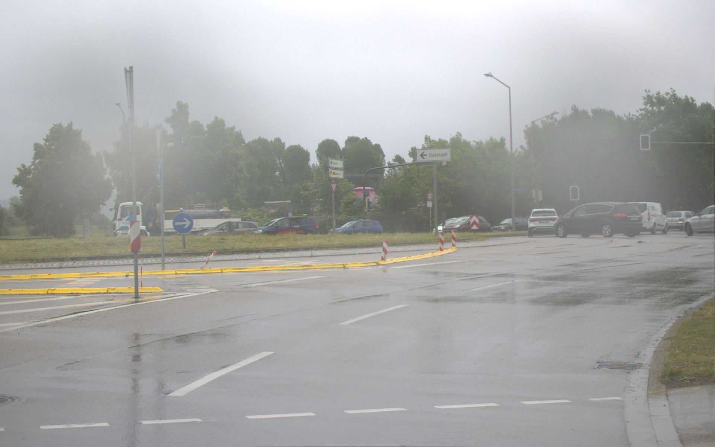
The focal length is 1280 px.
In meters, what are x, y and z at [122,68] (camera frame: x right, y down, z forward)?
(-3.72, -2.39, 20.42)

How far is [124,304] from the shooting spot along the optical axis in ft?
65.8

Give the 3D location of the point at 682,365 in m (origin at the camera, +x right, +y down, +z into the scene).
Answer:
(2.91, 1.30, 11.34)

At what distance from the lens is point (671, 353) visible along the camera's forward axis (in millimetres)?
11979

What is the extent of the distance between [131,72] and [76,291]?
392cm

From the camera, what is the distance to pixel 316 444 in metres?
8.17

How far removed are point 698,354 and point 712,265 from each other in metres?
3.98

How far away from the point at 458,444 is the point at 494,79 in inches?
1476

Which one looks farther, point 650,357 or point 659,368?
point 650,357

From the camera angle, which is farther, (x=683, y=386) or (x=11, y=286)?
(x=11, y=286)

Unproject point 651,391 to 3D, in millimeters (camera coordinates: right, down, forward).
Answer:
(2443, 1411, 10528)

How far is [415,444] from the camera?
7.99 meters

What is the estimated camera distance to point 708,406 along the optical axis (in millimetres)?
9993

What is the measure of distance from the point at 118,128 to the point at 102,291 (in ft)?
9.57

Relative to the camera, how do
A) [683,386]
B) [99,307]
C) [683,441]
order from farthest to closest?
[99,307], [683,386], [683,441]

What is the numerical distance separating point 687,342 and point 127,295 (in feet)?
36.0

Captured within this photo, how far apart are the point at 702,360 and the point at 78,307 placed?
10354 mm

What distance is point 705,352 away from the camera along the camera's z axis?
1221 centimetres

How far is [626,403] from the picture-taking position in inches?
394

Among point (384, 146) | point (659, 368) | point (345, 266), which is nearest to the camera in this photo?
point (659, 368)

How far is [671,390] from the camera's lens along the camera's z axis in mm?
10447

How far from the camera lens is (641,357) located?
12.8 meters

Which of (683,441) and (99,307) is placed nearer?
(683,441)
